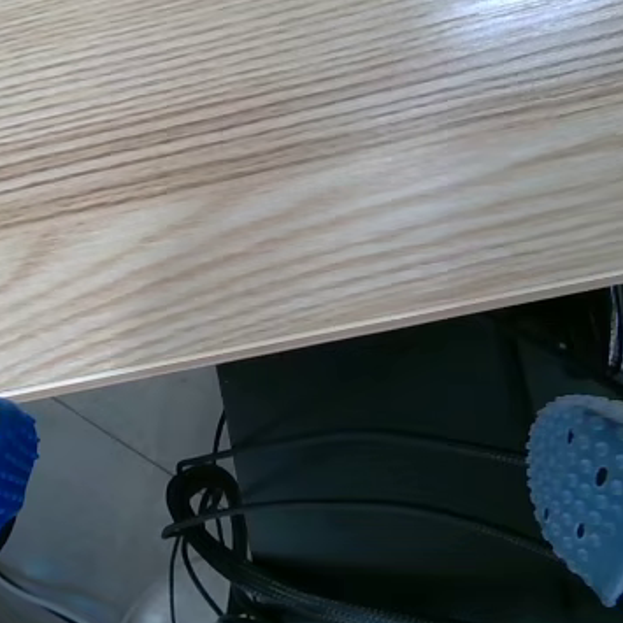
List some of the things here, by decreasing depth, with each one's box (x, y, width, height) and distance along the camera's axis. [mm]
black cable: [177, 428, 349, 46], 364 mm
black cable: [161, 498, 397, 64], 361 mm

